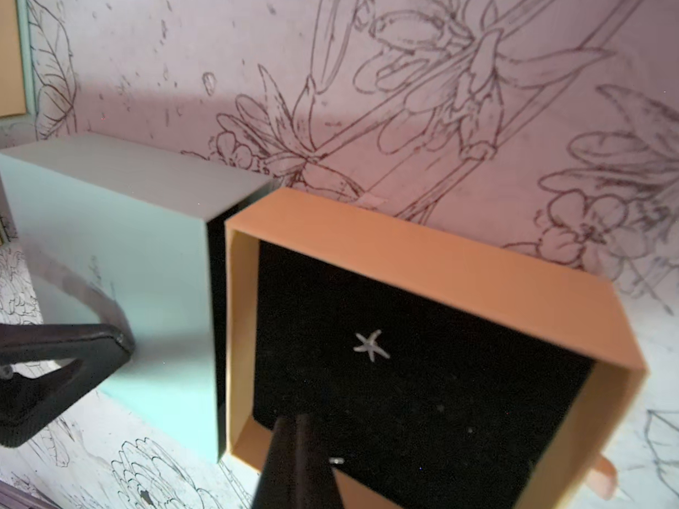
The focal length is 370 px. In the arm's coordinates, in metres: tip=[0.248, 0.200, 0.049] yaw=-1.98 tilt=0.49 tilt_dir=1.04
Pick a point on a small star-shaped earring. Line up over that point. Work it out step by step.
Small star-shaped earring: pixel (368, 347)
Where the gripper would land: (330, 380)
Offset right in the image ~ 0.011 m
Offset up in the image ~ 0.016 m
Image right, in the arm's axes = (cos(yaw), sin(yaw)) = (cos(-1.98), sin(-1.98)) = (-0.398, -0.917)
Image up, in the arm's axes = (-sin(yaw), cos(yaw)) = (0.917, -0.398)
Move = offset right * image right + offset up * image up = 0.011 * (-0.398, -0.917) + 0.016 * (0.917, -0.398) = (0.010, -0.016) m
Goal = tip + move = (0.248, 0.200) + (0.010, -0.016) = (0.258, 0.184) m
Distance to move = sqrt(0.010**2 + (-0.016)**2) = 0.019 m
Lined up to begin with (within 0.02 m)? 0.019 < 0.02, so yes
